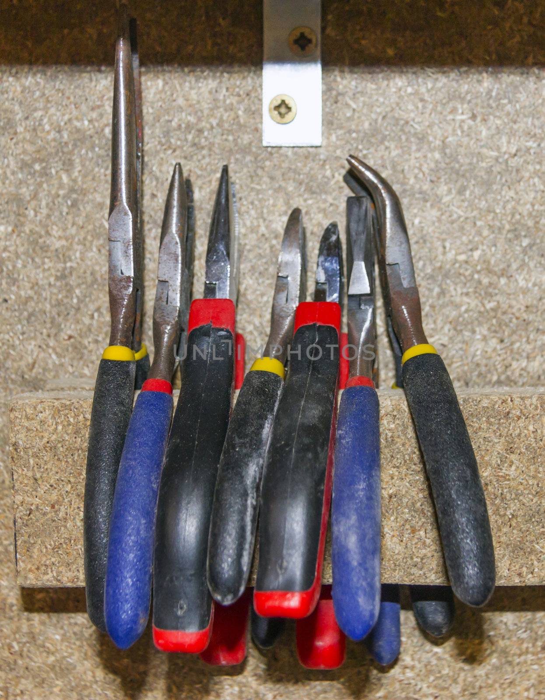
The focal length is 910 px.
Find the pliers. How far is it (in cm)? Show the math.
Pixel: (195, 445)
Edge pixels: (171, 648), (227, 169)
Size in the image = √((227 - 171)² + (648 - 169)²) = 482 px
Actual size ≈ 15.2 cm
Distance from the camera = focal length × actual size / size in the image = 910 × 15.2 / 482 = 28.7 cm
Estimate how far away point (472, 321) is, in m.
0.361
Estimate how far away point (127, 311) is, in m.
0.324
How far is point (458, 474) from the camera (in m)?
0.280
